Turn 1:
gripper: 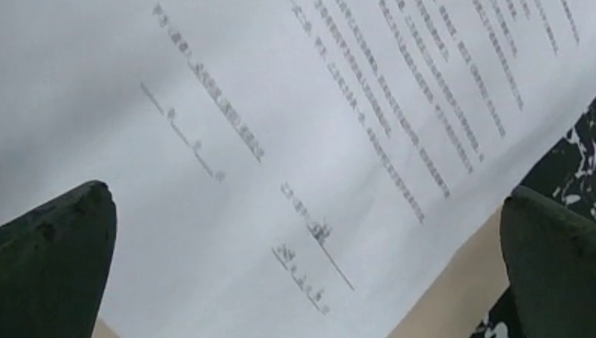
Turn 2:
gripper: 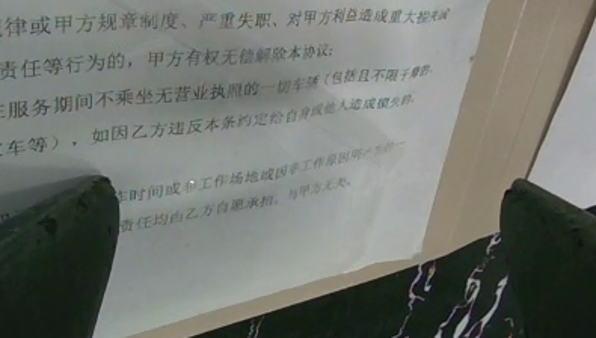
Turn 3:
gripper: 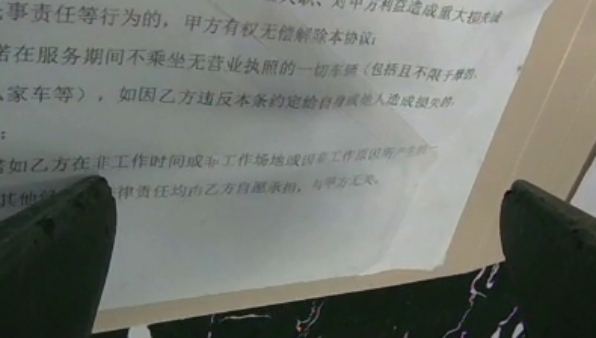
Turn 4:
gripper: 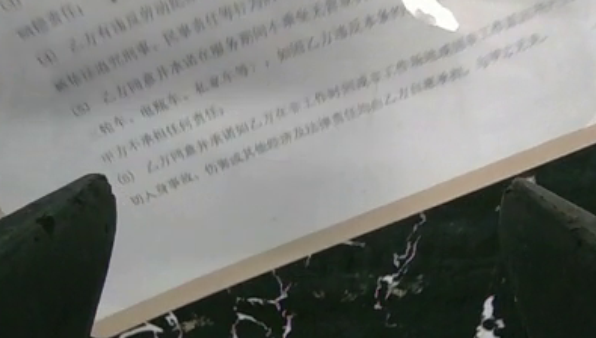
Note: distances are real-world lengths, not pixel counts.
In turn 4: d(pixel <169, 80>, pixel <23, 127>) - 45 mm.
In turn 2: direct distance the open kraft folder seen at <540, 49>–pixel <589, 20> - 24 mm.
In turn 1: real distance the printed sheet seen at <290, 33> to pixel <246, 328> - 114 mm.
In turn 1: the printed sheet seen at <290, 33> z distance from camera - 230 mm.
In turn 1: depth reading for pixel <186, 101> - 217 mm.
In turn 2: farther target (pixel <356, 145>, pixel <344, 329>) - Pixel <344, 329>.
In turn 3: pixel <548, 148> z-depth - 217 mm.
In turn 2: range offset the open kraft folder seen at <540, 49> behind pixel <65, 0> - 89 mm.
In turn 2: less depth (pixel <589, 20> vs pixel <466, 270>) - Pixel <589, 20>.
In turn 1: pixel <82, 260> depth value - 130 mm.
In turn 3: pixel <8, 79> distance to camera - 126 mm.
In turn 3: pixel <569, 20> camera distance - 183 mm.
